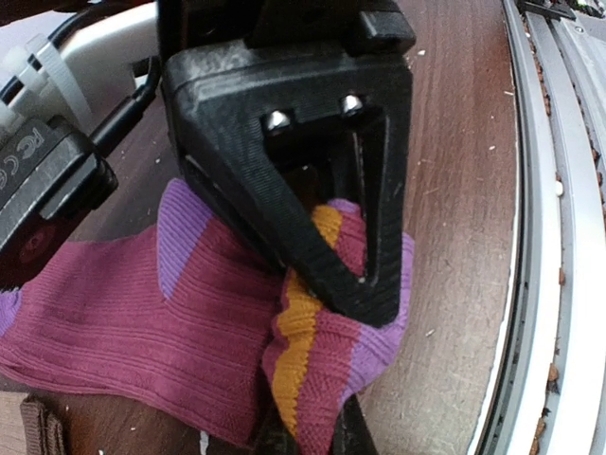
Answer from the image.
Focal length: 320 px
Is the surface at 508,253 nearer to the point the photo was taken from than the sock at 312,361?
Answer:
No.
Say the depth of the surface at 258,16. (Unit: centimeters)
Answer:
5.8 cm.
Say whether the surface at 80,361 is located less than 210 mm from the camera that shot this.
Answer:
Yes.
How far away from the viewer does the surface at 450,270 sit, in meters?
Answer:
0.119 m.
